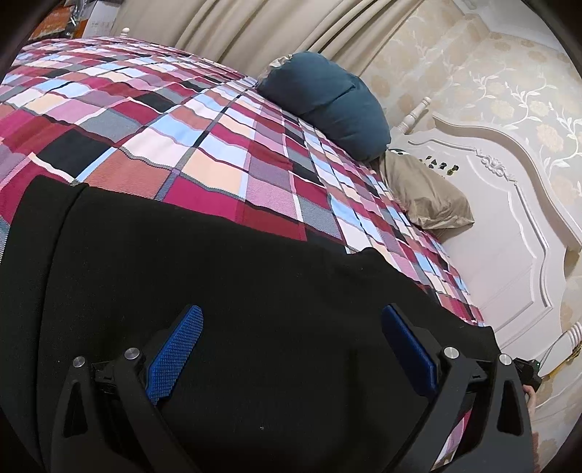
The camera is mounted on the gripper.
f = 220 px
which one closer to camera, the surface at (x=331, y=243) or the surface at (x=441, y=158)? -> The surface at (x=331, y=243)
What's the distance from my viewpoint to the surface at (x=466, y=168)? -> 31.1 inches
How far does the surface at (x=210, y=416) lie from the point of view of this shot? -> 2.9 inches
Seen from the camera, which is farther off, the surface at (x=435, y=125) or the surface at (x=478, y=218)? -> The surface at (x=435, y=125)
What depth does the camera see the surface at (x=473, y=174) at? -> 29.4 inches
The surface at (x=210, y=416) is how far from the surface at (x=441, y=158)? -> 52.1 inches
